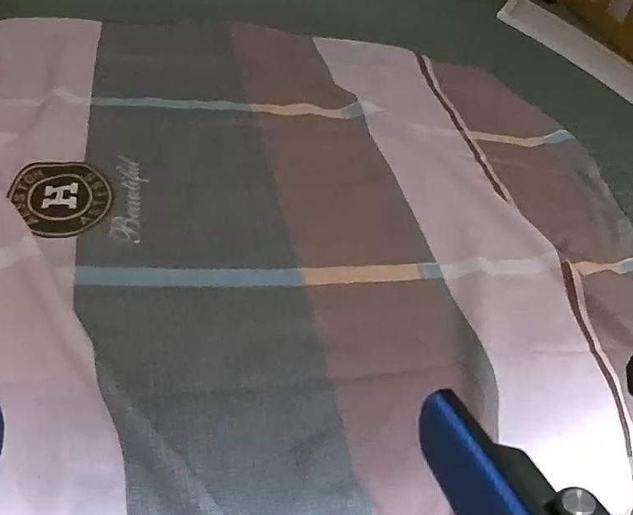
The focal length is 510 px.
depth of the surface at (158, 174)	383 mm
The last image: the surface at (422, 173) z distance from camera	487 mm
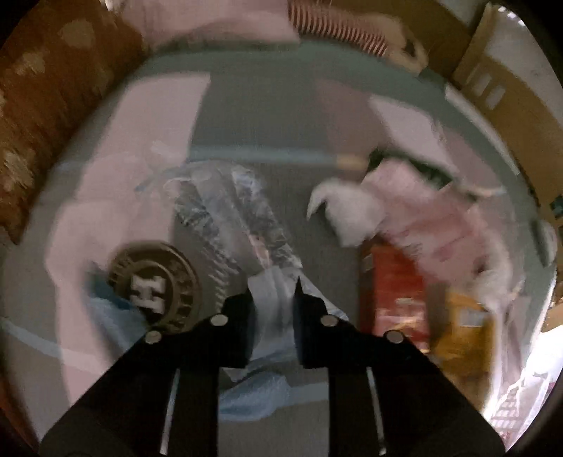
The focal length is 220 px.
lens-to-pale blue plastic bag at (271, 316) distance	117 mm
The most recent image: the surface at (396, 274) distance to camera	136 mm
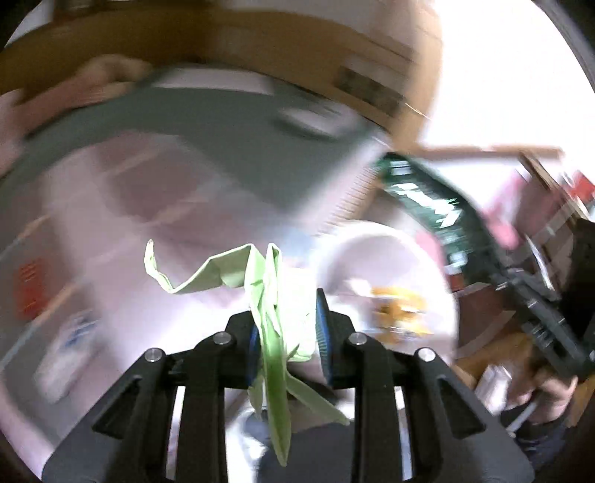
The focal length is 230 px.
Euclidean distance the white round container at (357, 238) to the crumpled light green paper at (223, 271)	245 mm
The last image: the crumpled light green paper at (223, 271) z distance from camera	138 mm
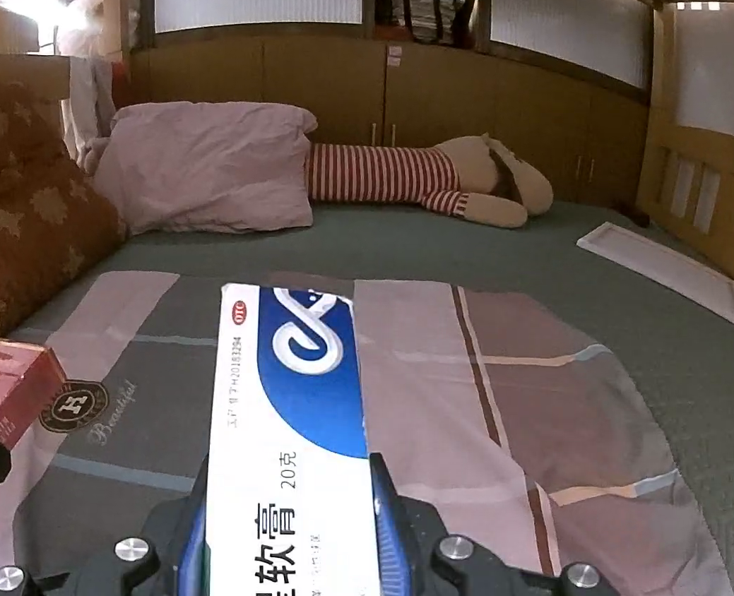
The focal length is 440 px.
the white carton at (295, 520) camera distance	87 mm
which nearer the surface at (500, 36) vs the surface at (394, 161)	the surface at (394, 161)
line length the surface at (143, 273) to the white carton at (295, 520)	651 mm
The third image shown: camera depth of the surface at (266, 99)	835 mm
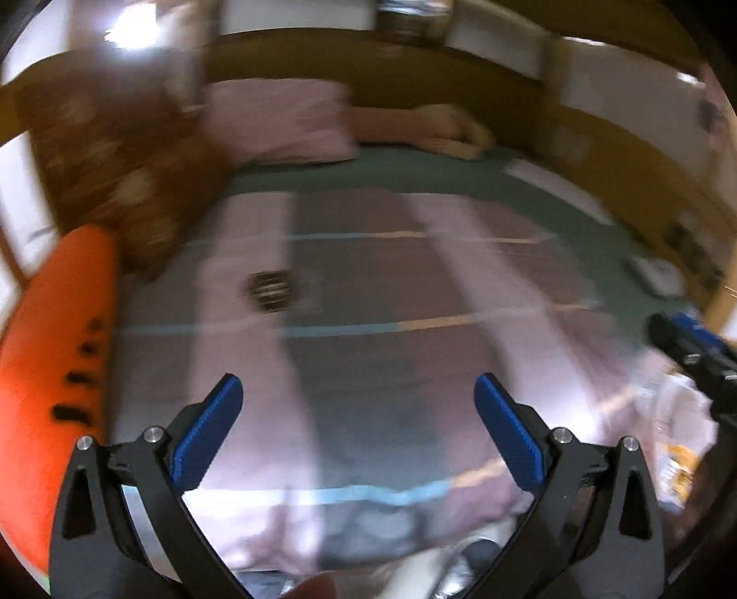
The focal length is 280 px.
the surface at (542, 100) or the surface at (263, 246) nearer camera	the surface at (263, 246)
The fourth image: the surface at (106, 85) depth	990 mm
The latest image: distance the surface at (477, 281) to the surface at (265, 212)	420 mm
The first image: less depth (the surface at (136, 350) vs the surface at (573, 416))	the surface at (136, 350)
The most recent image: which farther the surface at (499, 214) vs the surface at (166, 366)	the surface at (499, 214)
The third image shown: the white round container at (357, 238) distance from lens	334 mm
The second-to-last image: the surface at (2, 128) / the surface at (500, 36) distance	1444 mm
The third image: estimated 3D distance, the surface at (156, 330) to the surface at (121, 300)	69 mm
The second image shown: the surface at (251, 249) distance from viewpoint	145 mm
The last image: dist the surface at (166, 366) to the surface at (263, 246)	253 mm
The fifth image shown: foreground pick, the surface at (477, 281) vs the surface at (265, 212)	the surface at (477, 281)
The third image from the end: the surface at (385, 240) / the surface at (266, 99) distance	804 mm
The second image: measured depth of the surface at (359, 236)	157 mm
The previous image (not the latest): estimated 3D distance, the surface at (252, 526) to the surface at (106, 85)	1338 mm
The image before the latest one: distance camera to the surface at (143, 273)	634 mm
